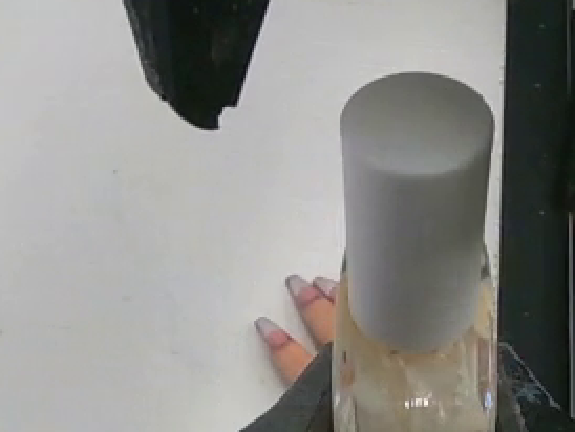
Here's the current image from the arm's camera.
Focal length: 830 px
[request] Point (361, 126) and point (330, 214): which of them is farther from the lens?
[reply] That would be point (330, 214).
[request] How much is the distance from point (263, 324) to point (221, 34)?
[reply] Somewhere around 28.7 centimeters.
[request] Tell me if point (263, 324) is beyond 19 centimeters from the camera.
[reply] Yes
